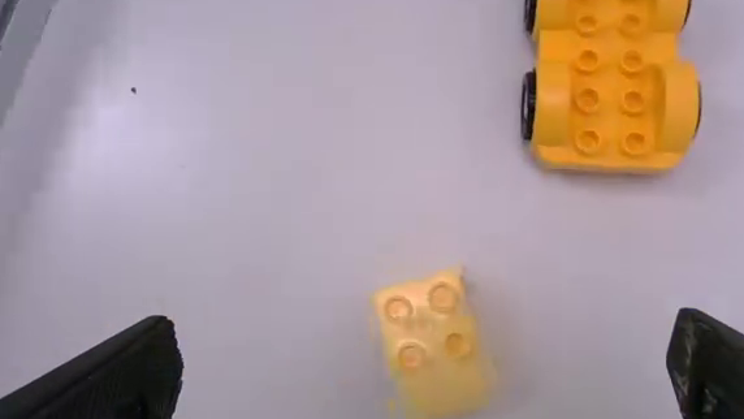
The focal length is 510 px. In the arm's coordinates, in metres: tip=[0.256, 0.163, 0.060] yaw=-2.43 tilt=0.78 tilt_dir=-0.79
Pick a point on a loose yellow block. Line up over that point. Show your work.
Loose yellow block: at (435, 345)
Spot straight below the gripper: (439, 337)
Offset right in the image ≈ -0.002 m
Offset up in the image ≈ -0.002 m
Image right, in the arm's axes = (cos(yaw), sin(yaw)) = (cos(-2.43), sin(-2.43)) = (-0.757, -0.653)
Image up, in the arm's axes = (-sin(yaw), cos(yaw)) = (0.653, -0.757)
Move = offset right × image right + offset up × image up = -0.002 × (-0.757, -0.653) + (-0.002) × (0.653, -0.757) = (0.000, 0.003) m
New position = tip + move = (0.256, 0.163) + (0.000, 0.003) = (0.256, 0.166) m
Distance to move = √(0.000² + 0.003²) = 0.003 m
Lined up before moving (within 0.02 m)? 0.003 < 0.02, so yes
